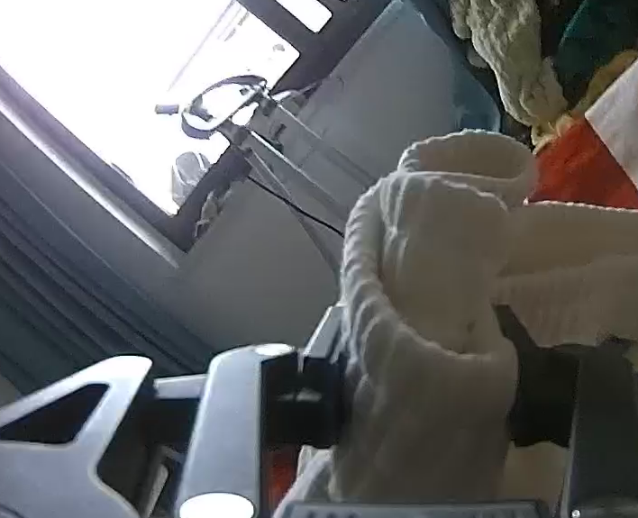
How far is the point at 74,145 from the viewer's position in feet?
6.714

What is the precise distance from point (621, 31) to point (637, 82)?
23.99 inches

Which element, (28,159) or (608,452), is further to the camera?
(28,159)

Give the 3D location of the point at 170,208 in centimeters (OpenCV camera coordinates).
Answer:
(-47.1, -15.1, 208.9)

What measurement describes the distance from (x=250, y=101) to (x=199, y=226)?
1.648ft

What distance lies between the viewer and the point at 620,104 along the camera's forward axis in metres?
0.547

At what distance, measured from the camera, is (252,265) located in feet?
6.487

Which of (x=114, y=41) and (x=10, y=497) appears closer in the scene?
(x=10, y=497)

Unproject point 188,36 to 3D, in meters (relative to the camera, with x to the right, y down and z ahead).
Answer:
(-0.402, -0.650, 1.902)

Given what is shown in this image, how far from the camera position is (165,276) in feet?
6.700

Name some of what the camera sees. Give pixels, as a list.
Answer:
- cream knitted garment (432, 268)

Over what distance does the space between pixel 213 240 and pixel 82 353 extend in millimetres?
601

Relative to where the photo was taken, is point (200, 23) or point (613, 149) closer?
point (613, 149)

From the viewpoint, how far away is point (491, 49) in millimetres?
1242

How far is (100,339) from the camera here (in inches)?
80.00

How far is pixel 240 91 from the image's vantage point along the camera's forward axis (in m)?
1.687

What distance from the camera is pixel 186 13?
1.875 m

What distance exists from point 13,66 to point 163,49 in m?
0.563
